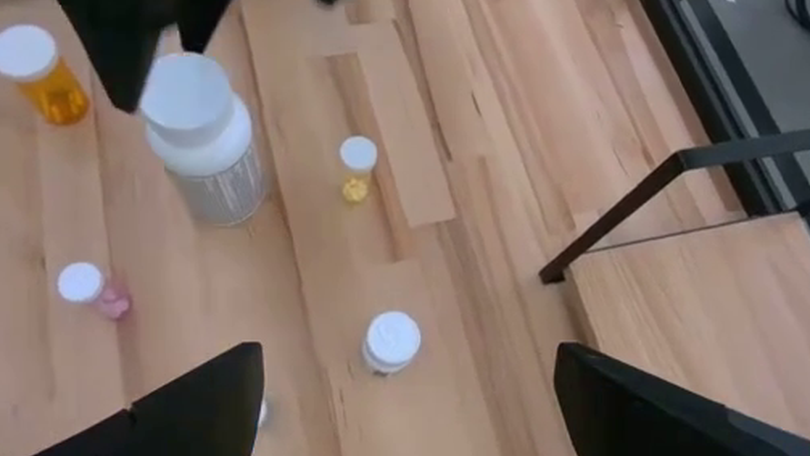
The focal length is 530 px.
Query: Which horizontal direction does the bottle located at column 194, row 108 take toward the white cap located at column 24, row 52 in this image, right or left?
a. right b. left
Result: b. left
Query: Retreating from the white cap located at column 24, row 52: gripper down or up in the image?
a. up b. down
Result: b. down
